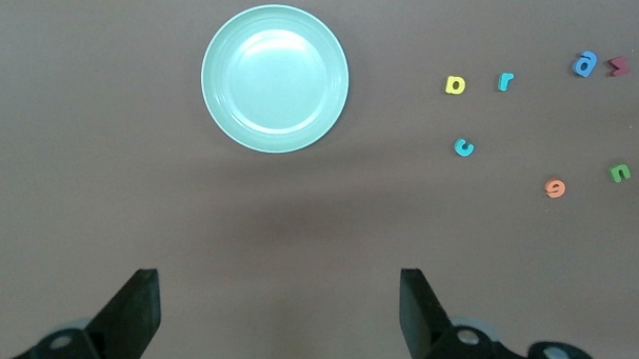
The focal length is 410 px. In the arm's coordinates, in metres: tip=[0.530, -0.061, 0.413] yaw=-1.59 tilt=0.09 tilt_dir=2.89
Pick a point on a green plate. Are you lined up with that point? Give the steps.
Green plate: pixel (276, 79)
Going straight down, the gripper lands at: (305, 115)
Error right in the image ≈ -0.039 m
Error up in the image ≈ 0.051 m
Image right, in the arm's axes = (cos(yaw), sin(yaw)) = (cos(-1.59), sin(-1.59)) = (-0.019, -1.000)
Image up, in the arm's axes = (-sin(yaw), cos(yaw)) = (1.000, -0.019)
Move = error right × image right + error up × image up = -0.039 × (-0.019, -1.000) + 0.051 × (1.000, -0.019) = (0.052, 0.038) m
New position = tip + move = (0.530, -0.061) + (0.052, 0.038) = (0.582, -0.023) m
Length of the move = √(0.052² + 0.038²) = 0.064 m
Lined up (within 0.02 m)? 0.064 ≥ 0.02, so no
